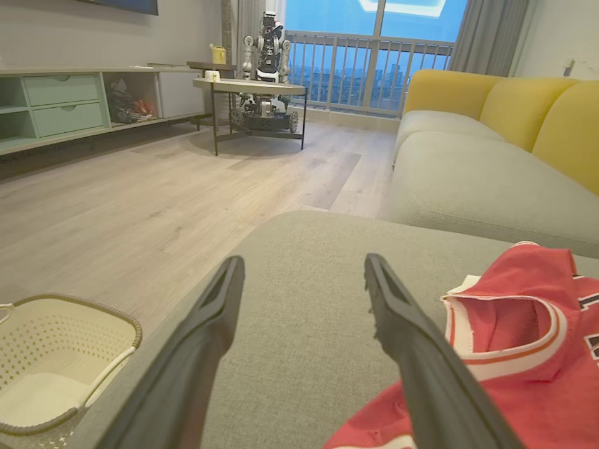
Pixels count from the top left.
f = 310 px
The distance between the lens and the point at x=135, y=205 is 1.3 m.
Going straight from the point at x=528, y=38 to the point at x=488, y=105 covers 0.8 m.
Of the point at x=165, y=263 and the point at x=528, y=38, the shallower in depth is the point at x=165, y=263.
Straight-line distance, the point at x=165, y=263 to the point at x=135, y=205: 0.5 m.
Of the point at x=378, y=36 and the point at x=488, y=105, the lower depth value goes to the point at x=488, y=105.
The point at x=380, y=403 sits 0.2 m from the camera.
